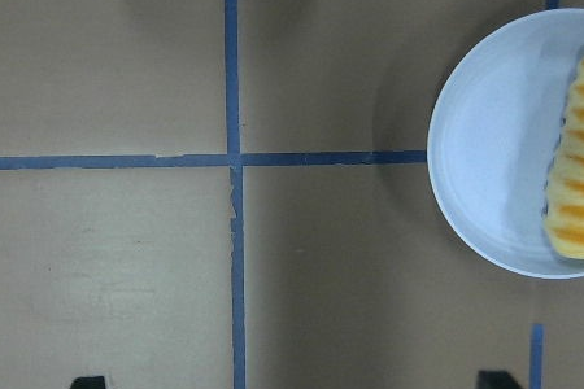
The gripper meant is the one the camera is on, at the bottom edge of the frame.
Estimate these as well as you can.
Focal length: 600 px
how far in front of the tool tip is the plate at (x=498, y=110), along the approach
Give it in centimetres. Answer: 31.2 centimetres
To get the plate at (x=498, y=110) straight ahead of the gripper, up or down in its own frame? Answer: Up
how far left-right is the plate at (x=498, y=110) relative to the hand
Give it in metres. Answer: Right by 0.187 metres
